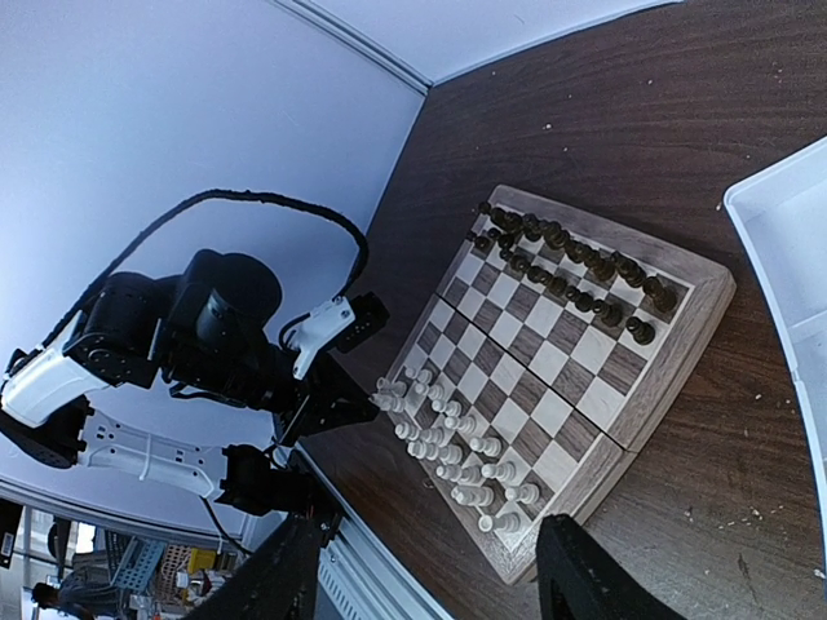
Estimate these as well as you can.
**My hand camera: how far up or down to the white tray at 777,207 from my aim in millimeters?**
57 millimeters up

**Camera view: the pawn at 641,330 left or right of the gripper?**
right

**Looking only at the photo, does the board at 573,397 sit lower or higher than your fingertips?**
higher

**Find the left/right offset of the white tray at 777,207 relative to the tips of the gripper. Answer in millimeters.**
259 millimeters right

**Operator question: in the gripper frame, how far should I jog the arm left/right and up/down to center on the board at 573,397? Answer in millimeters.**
114 millimeters right, 102 millimeters down

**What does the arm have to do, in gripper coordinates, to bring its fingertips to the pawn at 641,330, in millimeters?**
148 millimeters right, 36 millimeters down, 180 millimeters forward

